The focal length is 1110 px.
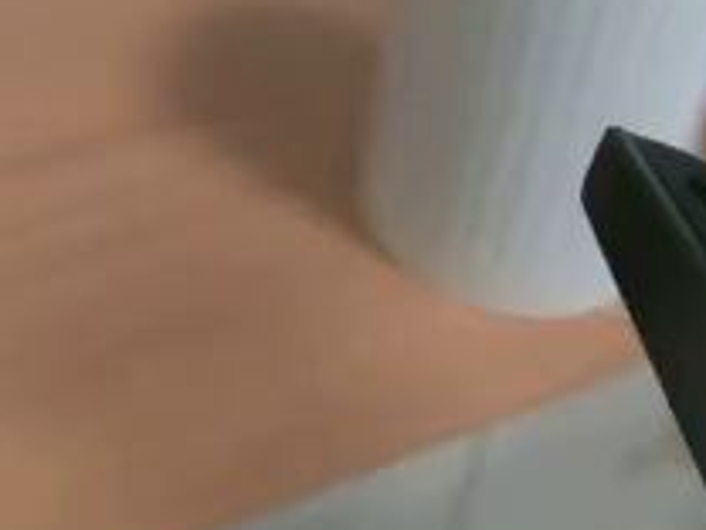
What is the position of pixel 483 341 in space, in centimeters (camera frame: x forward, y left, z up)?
(54.7, -5.7, -3.6)

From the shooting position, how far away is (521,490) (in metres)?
0.626

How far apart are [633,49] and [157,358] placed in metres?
0.245

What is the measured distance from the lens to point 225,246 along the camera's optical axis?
57.1cm

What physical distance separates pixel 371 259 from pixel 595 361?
11.5cm

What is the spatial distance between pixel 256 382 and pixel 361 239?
0.106 m

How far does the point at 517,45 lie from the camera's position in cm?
44.2

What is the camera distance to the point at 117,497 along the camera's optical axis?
467 millimetres

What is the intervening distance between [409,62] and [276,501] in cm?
19.7

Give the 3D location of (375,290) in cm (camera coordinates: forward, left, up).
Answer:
(56.2, -0.7, -1.2)

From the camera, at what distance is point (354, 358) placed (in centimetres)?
53.3

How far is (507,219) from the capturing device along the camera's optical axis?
505 millimetres

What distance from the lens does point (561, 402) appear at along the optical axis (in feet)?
1.766

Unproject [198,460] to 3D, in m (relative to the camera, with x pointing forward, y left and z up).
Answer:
(0.485, 0.070, -0.086)

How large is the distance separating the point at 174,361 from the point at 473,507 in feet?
0.602

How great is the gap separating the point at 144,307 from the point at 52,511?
11.9cm

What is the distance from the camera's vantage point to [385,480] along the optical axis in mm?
505

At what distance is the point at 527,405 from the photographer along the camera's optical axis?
52.9 cm
